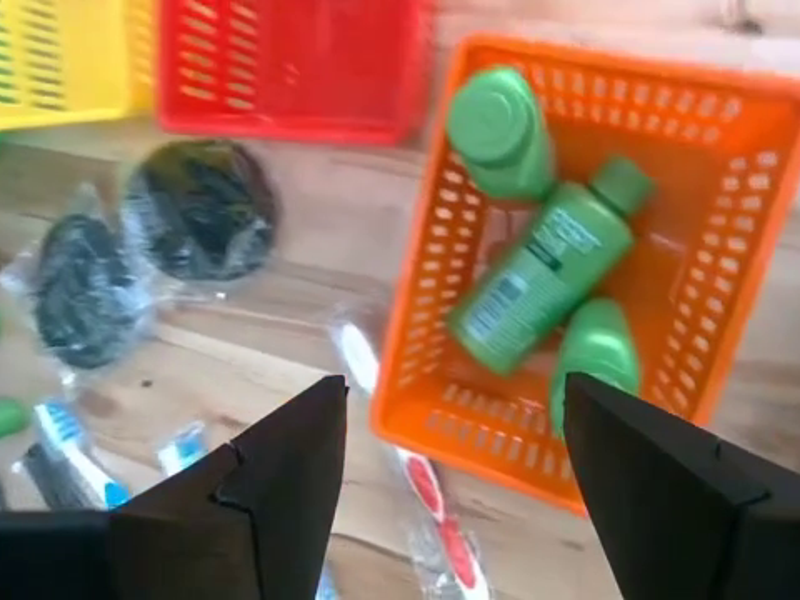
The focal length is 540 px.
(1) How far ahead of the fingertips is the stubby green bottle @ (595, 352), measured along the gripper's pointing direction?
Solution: 2.5 inches
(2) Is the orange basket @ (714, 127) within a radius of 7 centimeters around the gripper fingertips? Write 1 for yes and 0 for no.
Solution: 0
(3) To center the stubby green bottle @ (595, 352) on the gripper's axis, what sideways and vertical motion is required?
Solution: 1.9 inches to the right, then 0.8 inches down
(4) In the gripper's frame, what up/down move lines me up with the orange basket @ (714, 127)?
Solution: 1.8 inches up
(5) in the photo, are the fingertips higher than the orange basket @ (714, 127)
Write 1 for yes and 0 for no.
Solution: 0
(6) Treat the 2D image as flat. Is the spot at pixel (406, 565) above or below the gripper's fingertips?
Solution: below
